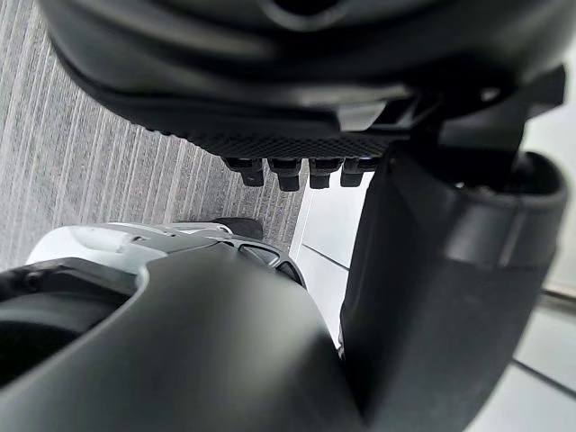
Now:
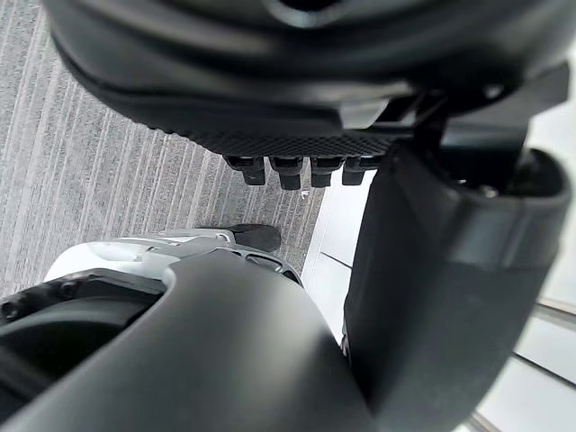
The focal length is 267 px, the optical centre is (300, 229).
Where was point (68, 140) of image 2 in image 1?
[37, 136]
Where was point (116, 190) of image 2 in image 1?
[89, 186]
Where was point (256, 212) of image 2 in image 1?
[236, 206]
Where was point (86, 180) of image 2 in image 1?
[58, 176]
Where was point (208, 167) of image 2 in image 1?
[184, 160]
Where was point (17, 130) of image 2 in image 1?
out of view
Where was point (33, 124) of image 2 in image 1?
[1, 120]
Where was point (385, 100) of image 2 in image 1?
on the gripper
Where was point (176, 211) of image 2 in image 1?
[153, 206]
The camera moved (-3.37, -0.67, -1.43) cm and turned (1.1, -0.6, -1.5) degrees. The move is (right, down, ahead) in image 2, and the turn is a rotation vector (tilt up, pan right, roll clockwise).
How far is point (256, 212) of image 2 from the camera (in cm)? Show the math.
Match in image 1: (236, 206)
Lens distortion: small
Without the rotation = (236, 206) rotated by (-1.1, 0.6, 1.5) degrees = (240, 210)
Disparity in x = 240 - 256 = -16 px
Pixels from centre = 240 - 300 = -60 px
Depth = (focal length * move right - pixels from centre * move ahead) / disparity = (267 * (-3.37) - (-60) * (-1.43)) / (-16) = (-899.79 - 85.8) / (-16) = -985.59 / (-16) = 61.6 cm
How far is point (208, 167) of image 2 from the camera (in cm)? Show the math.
Match in image 1: (184, 160)
Lens distortion: small
Without the rotation = (184, 160) rotated by (-1.1, 0.6, 1.5) degrees = (190, 163)
Disparity in x = 190 - 208 = -18 px
Pixels from centre = 190 - 300 = -110 px
Depth = (focal length * move right - pixels from centre * move ahead) / disparity = (267 * (-3.37) - (-110) * (-1.43)) / (-18) = (-899.79 - 157.3) / (-18) = -1057.09 / (-18) = 58.7 cm
